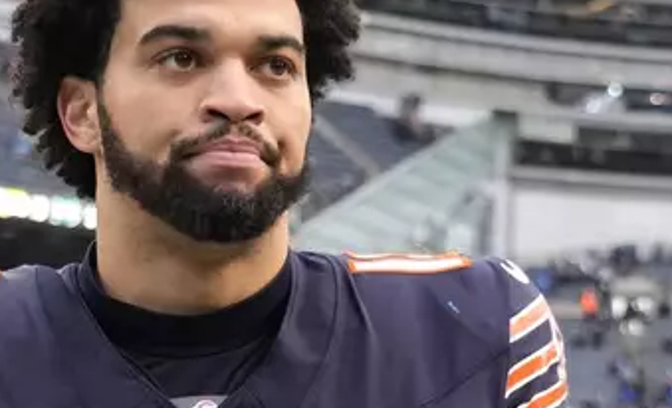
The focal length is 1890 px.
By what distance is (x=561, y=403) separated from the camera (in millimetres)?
2367

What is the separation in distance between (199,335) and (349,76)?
0.55 m

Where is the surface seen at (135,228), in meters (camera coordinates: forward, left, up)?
(2.34, 0.25, -0.03)

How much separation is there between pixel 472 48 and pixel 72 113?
42762 mm

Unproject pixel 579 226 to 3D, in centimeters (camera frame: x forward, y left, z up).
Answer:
(4371, -557, -53)

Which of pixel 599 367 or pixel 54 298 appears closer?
pixel 54 298

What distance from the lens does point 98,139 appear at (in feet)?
8.07

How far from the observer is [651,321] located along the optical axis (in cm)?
3555

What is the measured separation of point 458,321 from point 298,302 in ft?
0.66

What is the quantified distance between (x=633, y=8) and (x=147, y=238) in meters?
46.5

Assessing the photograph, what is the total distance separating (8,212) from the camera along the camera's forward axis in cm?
2659

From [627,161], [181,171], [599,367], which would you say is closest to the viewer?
[181,171]

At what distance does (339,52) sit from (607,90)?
44.6m

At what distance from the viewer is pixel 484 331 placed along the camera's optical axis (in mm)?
2338

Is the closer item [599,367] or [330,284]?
[330,284]

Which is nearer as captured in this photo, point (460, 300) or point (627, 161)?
point (460, 300)

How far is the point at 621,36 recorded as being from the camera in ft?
154

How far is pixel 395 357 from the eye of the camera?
7.63 feet

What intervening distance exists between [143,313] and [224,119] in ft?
0.87

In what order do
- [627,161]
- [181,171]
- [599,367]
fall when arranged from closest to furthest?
[181,171] < [599,367] < [627,161]

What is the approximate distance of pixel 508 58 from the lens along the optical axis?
45595mm

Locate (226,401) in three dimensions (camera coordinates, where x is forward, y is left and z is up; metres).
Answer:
(2.26, 0.13, -0.24)

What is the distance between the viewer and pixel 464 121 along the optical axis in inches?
1722
